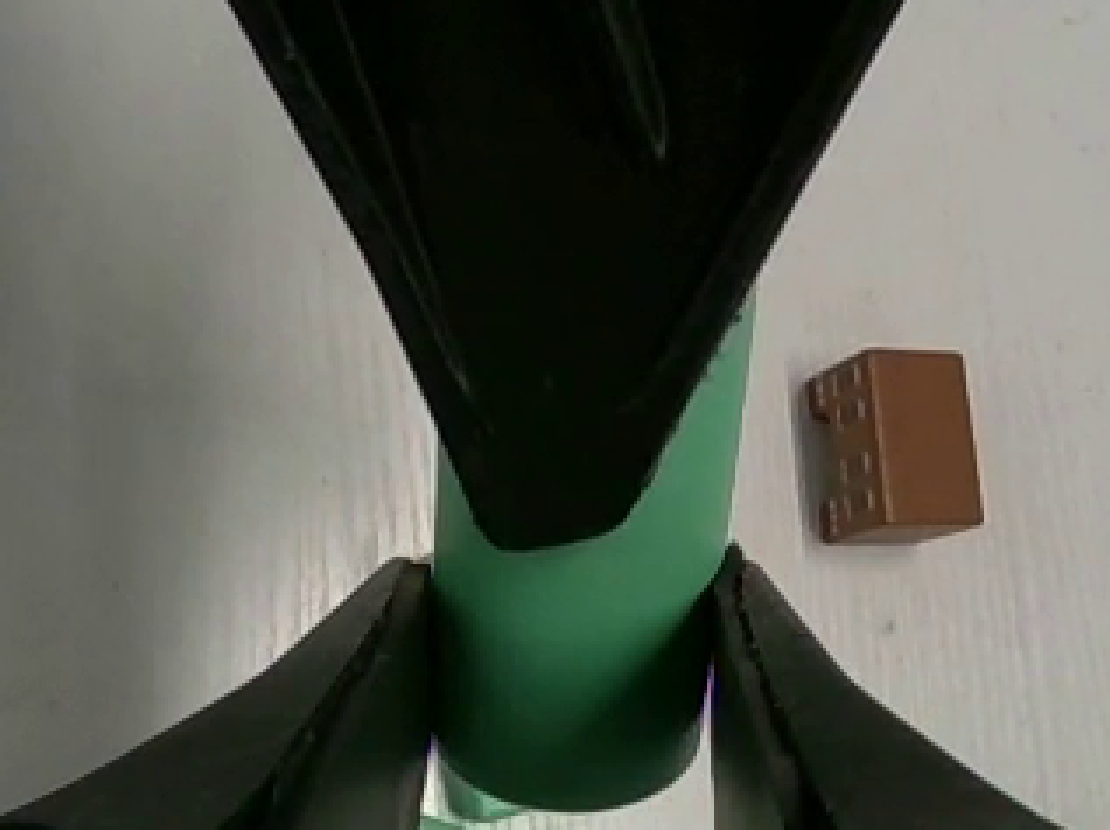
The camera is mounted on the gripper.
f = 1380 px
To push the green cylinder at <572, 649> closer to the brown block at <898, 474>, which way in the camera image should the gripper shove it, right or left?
right

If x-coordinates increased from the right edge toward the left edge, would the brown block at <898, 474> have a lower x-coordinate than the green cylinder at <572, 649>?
yes

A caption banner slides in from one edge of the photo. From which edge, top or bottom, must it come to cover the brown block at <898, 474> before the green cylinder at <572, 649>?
top

